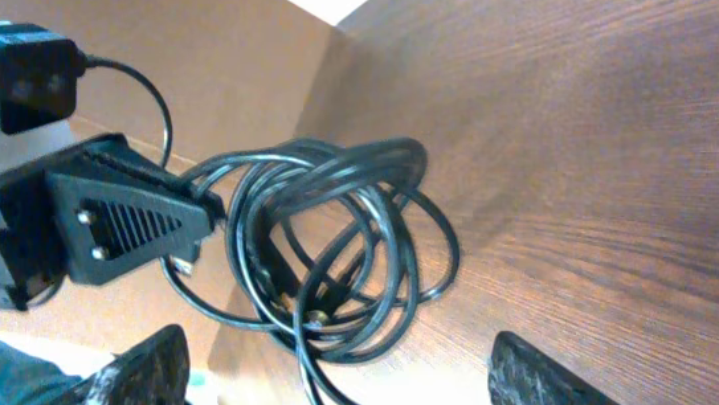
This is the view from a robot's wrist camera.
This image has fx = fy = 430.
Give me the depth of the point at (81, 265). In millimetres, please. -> 218
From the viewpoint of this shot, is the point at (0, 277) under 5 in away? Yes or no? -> No.
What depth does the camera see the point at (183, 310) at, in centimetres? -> 89.7
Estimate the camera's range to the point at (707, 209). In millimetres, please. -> 210
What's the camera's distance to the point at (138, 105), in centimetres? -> 83.0
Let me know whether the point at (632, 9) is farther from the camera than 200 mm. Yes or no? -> Yes.
